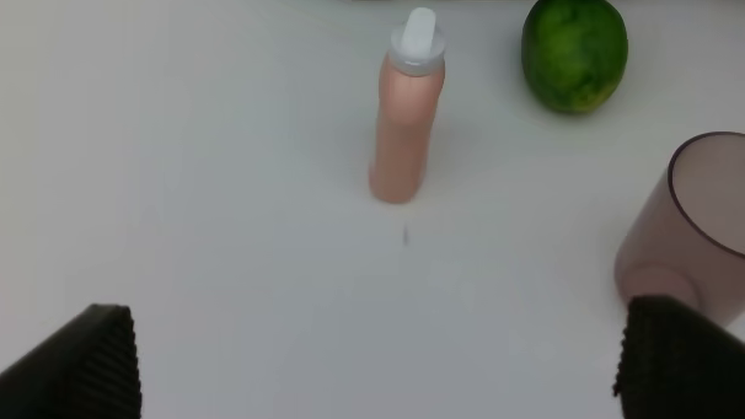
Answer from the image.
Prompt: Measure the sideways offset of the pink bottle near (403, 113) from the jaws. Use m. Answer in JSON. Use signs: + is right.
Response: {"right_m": 0.020}

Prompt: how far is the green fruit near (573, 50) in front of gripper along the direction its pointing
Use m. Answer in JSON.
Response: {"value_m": 0.325}

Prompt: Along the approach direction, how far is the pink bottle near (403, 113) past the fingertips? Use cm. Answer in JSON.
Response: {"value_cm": 24.1}

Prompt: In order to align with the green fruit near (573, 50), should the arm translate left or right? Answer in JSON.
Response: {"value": "right"}

